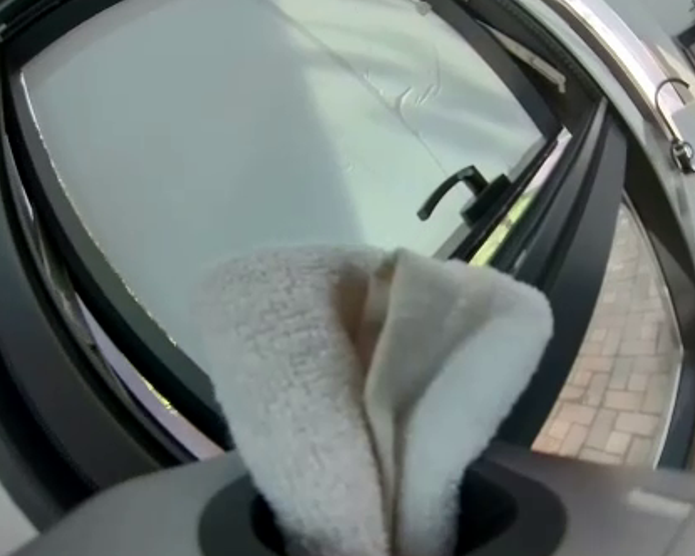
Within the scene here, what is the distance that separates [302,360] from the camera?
64 mm

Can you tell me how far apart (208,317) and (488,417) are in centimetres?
9.0

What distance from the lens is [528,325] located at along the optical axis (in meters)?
0.074

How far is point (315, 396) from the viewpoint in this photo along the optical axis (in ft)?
0.200

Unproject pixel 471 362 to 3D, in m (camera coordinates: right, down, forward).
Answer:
(0.039, 0.026, 0.071)

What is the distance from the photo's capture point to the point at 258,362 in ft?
0.209

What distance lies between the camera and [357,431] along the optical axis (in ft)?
0.197

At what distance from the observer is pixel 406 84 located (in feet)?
1.141

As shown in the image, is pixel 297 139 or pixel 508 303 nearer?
pixel 508 303

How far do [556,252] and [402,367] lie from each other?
133 mm

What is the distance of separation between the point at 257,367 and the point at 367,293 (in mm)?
41

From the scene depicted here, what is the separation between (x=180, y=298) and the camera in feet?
0.645

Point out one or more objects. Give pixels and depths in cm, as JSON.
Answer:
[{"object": "white terry cloth", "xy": [384, 386], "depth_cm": 7.0}]

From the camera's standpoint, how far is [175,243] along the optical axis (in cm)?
20.2

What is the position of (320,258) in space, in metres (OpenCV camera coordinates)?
(-0.008, -0.006, 0.079)

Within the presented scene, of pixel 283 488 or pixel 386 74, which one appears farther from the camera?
pixel 386 74

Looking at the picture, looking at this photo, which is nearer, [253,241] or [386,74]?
[253,241]

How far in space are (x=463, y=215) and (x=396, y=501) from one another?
306 mm
